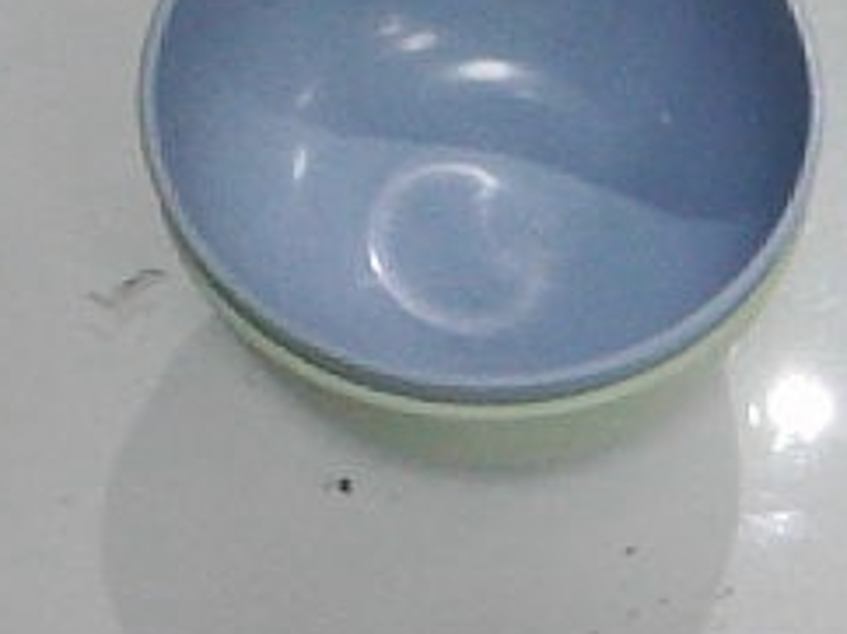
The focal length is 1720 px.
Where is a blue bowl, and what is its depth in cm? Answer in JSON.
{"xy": [481, 106], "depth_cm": 39.9}
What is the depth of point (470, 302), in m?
0.389
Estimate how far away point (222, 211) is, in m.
0.355
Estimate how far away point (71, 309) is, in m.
0.402
